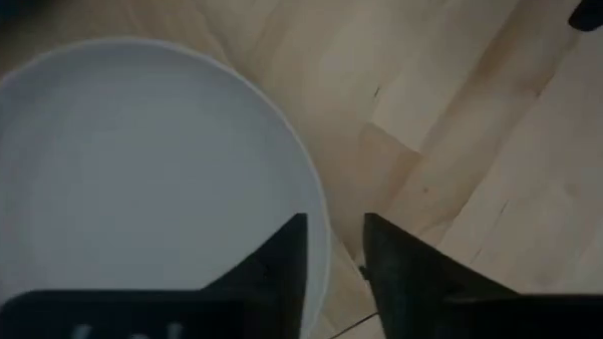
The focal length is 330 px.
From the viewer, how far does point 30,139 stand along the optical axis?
0.178m

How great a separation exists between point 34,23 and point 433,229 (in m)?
0.268

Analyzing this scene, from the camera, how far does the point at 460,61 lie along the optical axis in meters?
0.221

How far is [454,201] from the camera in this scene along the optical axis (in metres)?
0.231

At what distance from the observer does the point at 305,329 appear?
0.195 m

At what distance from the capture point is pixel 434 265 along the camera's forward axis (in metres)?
0.068

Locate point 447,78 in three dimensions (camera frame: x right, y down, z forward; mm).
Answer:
(101, -63, 222)

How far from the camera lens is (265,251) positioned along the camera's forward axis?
3.02 inches

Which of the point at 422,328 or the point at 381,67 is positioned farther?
the point at 381,67

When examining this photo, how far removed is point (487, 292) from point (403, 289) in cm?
1.9

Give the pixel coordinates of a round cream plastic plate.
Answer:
[127,182]

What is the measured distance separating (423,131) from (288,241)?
17.5cm

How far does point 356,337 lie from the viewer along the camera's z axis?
0.237m

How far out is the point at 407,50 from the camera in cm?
21.9

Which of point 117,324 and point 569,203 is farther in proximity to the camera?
point 569,203

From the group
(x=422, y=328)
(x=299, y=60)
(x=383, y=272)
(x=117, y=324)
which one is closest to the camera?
(x=117, y=324)

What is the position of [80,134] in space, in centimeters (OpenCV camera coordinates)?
(-12.2, -1.9, 18.1)

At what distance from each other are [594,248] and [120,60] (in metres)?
0.349
